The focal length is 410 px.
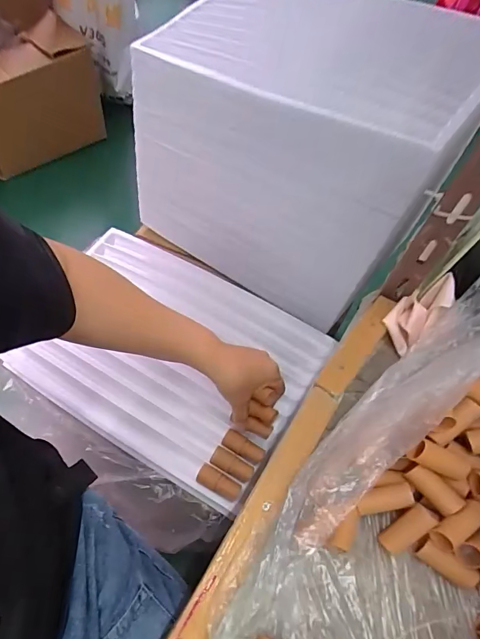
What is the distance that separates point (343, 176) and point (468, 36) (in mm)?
323

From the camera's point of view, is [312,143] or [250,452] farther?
[312,143]

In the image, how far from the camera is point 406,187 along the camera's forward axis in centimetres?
55.8

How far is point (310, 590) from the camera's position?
0.318 metres

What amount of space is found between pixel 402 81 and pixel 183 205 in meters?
0.419

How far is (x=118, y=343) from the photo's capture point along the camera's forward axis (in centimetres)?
43.2

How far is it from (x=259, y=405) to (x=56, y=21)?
5.906 ft

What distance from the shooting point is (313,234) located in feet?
2.241

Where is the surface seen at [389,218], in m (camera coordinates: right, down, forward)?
(0.181, -0.117, 0.593)

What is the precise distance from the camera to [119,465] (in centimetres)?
57.9

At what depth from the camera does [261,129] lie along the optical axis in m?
0.607

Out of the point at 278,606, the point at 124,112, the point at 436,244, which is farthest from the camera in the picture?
the point at 124,112

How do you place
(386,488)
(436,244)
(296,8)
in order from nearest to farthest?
(386,488), (436,244), (296,8)

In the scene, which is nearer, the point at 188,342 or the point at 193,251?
the point at 188,342

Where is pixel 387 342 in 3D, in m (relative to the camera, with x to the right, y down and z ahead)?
(0.153, 0.032, 0.471)

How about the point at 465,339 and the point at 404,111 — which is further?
the point at 404,111

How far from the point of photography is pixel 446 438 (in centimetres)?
36.4

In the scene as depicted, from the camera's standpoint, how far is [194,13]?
733mm

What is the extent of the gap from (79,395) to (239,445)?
9.76 inches

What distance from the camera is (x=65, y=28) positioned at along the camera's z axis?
5.518 feet

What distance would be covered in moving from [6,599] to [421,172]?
582 millimetres

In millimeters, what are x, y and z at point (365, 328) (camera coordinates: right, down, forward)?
(127, 17, 461)

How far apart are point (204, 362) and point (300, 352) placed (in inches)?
8.43
